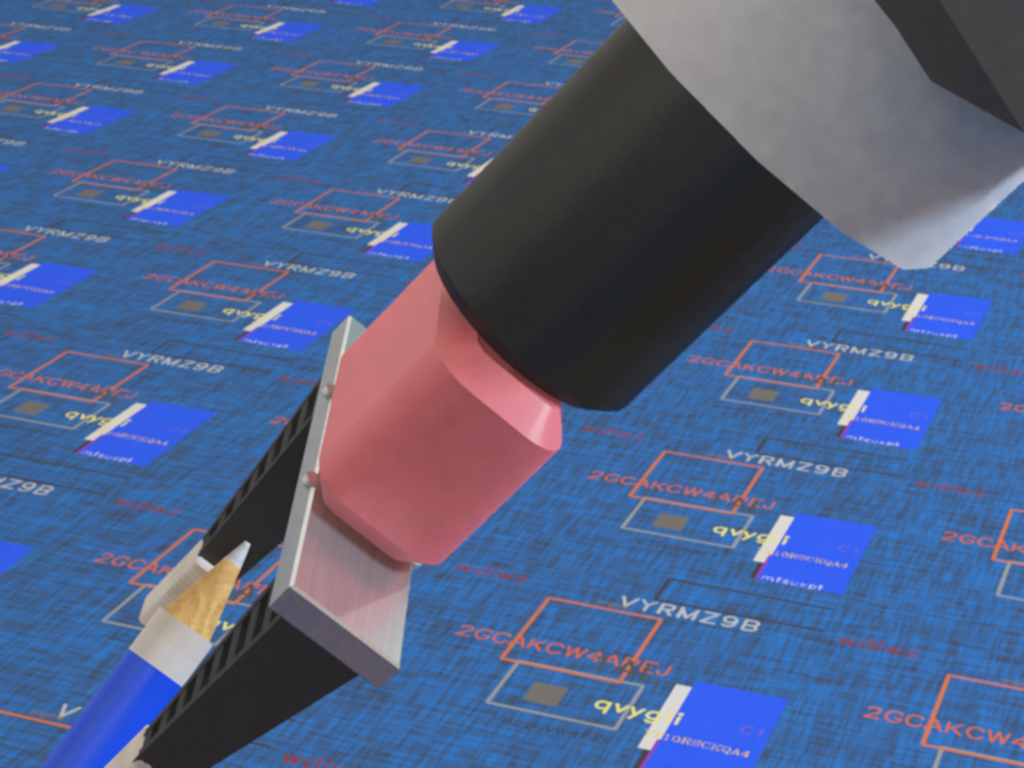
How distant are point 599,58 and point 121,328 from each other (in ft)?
4.368

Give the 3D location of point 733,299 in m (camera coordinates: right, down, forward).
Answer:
(0.036, -0.014, 0.352)

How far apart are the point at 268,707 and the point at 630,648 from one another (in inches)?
33.40

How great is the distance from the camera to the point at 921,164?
0.315 m

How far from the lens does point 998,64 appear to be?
0.908 feet

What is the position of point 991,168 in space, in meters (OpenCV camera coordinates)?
(0.072, -0.032, 0.322)

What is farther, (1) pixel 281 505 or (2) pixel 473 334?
(1) pixel 281 505

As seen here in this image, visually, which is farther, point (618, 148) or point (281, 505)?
point (281, 505)

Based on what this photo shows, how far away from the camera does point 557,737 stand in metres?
1.098

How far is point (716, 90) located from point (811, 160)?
1.7 cm

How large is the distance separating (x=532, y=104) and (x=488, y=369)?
198.4cm

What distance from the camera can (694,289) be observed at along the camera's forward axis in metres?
0.343

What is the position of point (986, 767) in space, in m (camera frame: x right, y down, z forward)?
(0.239, 0.193, 1.080)

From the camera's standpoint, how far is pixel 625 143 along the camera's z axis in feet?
1.098

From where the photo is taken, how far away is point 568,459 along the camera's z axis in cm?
142.7

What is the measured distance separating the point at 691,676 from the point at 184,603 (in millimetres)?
773

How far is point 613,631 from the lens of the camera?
120.5 cm

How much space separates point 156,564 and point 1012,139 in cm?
100.2

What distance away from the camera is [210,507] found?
1.345m

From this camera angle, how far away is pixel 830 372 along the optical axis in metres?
1.587

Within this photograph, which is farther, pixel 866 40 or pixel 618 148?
pixel 618 148

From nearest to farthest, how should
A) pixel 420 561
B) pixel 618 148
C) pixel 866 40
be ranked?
pixel 866 40 → pixel 618 148 → pixel 420 561

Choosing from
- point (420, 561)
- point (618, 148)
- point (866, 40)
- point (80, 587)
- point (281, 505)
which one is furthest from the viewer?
point (80, 587)
